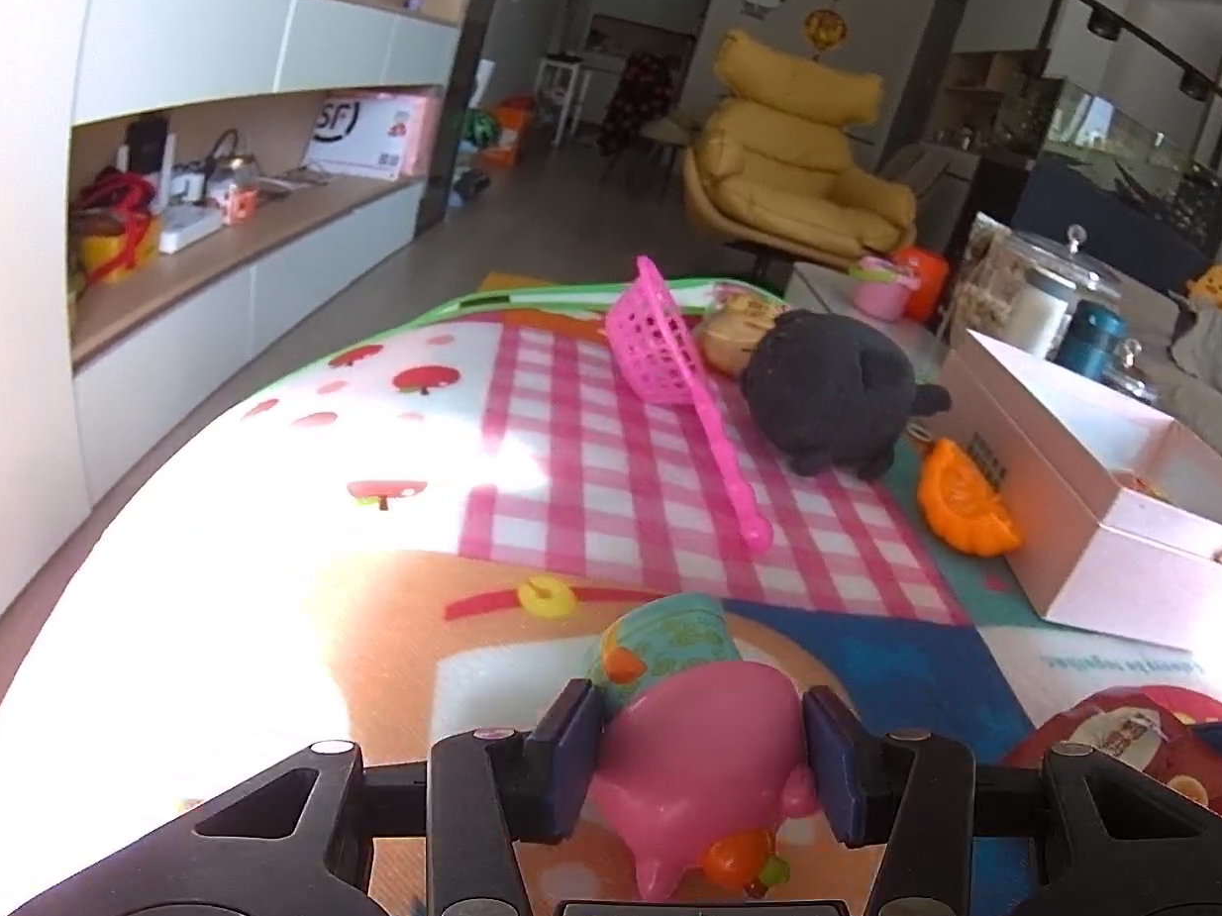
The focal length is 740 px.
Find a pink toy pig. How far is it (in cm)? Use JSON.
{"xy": [703, 761], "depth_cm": 12.4}
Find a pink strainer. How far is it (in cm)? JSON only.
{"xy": [654, 350], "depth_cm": 33.2}
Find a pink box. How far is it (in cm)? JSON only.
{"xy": [1203, 568], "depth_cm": 27.9}
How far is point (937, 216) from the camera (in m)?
3.681
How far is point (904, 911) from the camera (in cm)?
6.3
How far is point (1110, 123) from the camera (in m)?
2.176
